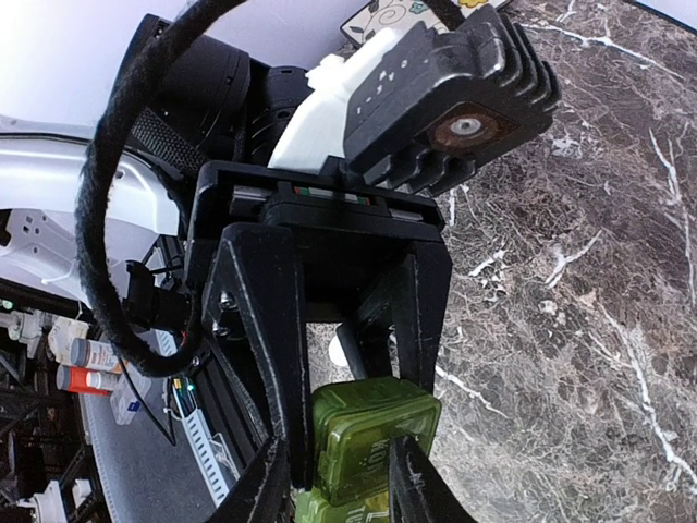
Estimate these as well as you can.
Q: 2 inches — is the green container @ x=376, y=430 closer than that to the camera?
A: nope
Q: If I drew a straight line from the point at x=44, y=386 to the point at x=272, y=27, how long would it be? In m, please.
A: 3.726 meters
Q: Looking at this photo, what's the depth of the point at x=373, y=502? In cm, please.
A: 10.1 centimeters
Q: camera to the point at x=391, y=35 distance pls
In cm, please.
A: 7.7 centimeters
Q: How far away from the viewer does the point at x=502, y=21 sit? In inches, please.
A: 2.6 inches
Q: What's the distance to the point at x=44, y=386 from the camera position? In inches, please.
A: 103.1 inches
